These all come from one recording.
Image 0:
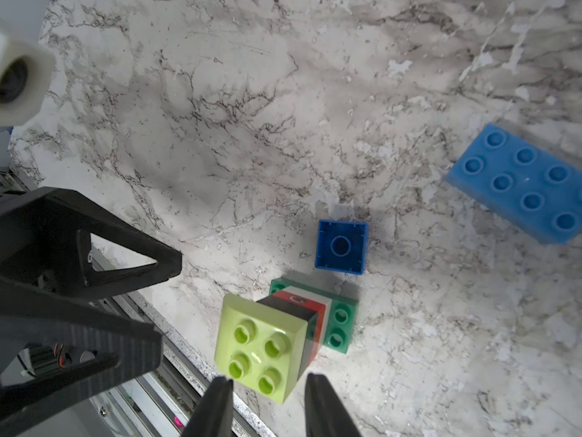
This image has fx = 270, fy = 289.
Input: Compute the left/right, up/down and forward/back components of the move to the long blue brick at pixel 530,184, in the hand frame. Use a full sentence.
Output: I can touch the long blue brick at pixel 530,184 with my fingertips by moving 14.2 cm right, 4.7 cm up and 8.1 cm forward.
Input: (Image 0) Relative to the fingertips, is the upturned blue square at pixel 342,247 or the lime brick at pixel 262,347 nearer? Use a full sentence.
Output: Of the upturned blue square at pixel 342,247 and the lime brick at pixel 262,347, the one the claw is nearest to is the lime brick.
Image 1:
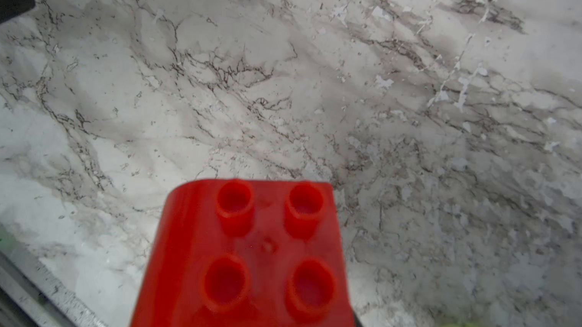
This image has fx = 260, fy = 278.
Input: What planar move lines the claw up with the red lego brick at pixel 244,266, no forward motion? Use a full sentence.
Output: The in-plane displacement between the gripper axis and the red lego brick at pixel 244,266 amounts to 0.4 cm left and 4.0 cm up.
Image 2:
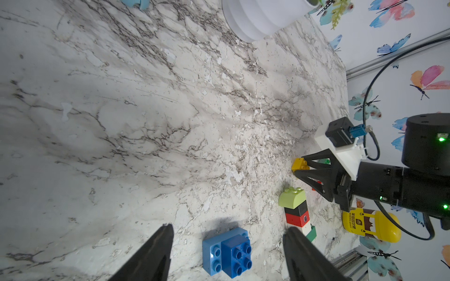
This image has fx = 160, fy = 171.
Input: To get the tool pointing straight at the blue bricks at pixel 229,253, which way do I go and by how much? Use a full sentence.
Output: The in-plane displacement between the gripper axis and the blue bricks at pixel 229,253 amounts to 0.2 cm right and 10.5 cm down.
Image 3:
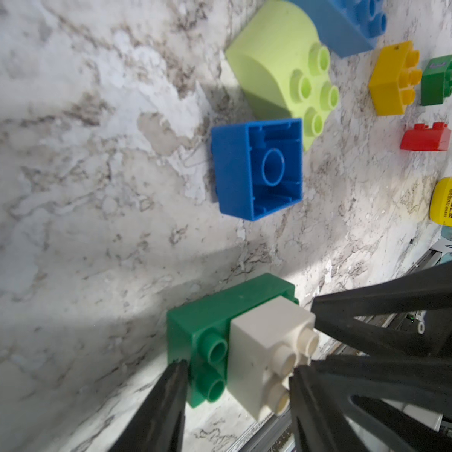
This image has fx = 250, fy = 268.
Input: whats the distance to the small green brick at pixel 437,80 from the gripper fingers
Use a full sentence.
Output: The separation between the fingertips and the small green brick at pixel 437,80 measures 33.0 cm.
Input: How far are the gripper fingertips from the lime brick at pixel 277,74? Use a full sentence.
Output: The distance separating the lime brick at pixel 277,74 from the fingertips is 10.6 cm.
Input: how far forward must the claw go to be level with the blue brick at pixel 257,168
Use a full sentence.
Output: Measured along the approach axis, the fingertips are short of the blue brick at pixel 257,168 by 3.1 cm.
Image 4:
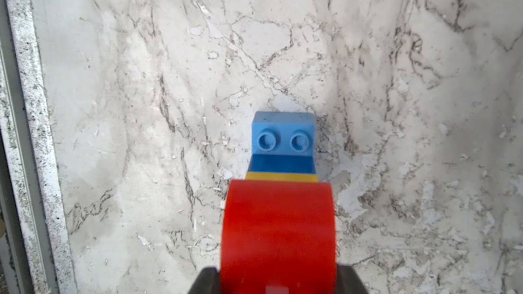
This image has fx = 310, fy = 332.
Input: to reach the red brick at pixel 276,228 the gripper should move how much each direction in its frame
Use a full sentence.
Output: For the jaws to reach the red brick at pixel 276,228, they need to travel 0.2 cm right, 2.4 cm up and 0.1 cm back.
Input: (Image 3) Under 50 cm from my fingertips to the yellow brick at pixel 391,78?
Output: yes
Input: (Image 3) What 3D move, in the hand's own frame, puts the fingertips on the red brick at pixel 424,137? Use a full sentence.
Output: For the tool tip to get to the red brick at pixel 424,137, move it 18.9 cm right, 5.2 cm up and 20.2 cm forward.
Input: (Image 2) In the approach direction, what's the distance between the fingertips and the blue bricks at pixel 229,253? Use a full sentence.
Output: Measured along the approach axis, the fingertips are short of the blue bricks at pixel 229,253 by 4.9 cm.
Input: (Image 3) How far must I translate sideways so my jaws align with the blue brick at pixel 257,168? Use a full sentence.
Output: Centering the tool tip on the blue brick at pixel 257,168 calls for a sideways translation of 0.8 cm right.
